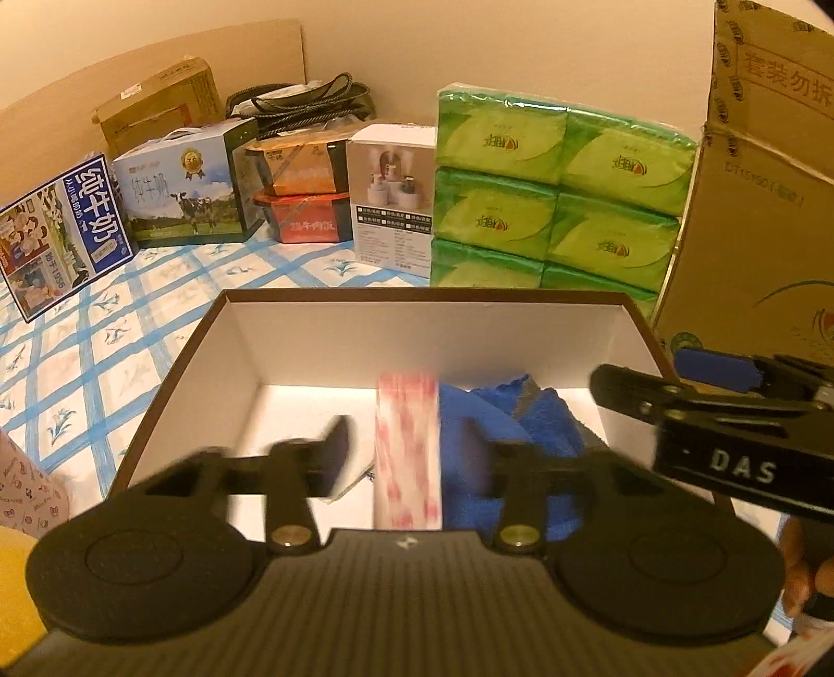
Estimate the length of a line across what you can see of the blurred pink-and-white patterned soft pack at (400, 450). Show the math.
Actual size ≈ 2.6 cm
Endpoints: (375, 450), (440, 450)
Size in the image = 440 − 375 = 65 px
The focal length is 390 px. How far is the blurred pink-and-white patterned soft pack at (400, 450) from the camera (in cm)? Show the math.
Distance = focal length × actual size / size in the image = 390 × 2.6 / 65 = 15.6 cm
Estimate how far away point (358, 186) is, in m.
0.481
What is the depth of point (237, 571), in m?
0.048
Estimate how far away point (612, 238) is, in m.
0.345
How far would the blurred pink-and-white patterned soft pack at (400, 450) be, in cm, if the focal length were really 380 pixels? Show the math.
Distance = focal length × actual size / size in the image = 380 × 2.6 / 65 = 15.2 cm
